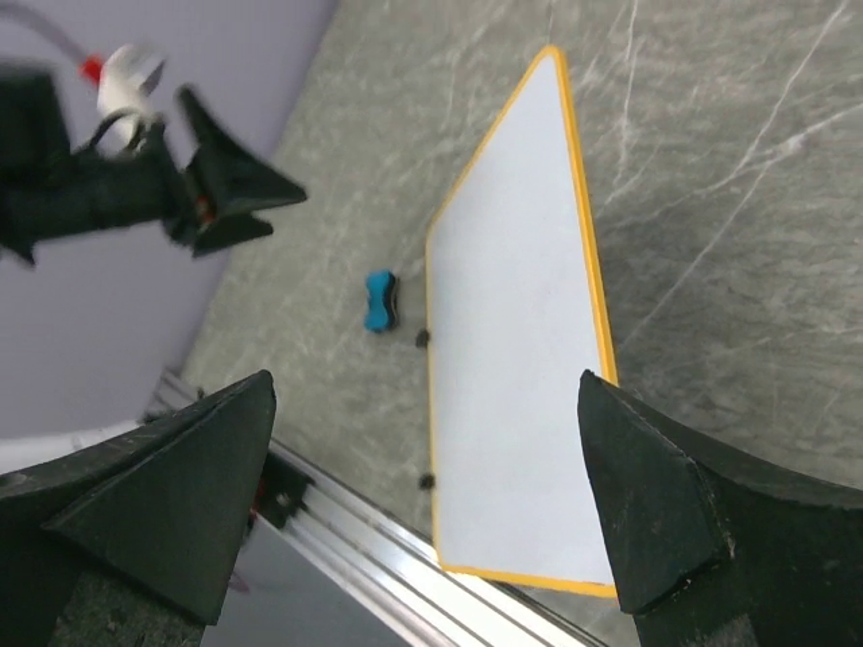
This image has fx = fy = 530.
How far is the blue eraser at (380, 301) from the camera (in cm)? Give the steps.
Real span ~ 7.4 cm
Edges: (380, 271), (380, 332)
Span in the image = 332 - 271 = 61 px
Depth = focal length * real span / span in the image = 530 * 7.4 / 61 = 64.3 cm
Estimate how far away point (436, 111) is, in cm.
68.7
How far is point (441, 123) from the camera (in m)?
0.68
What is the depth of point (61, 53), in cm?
66.7
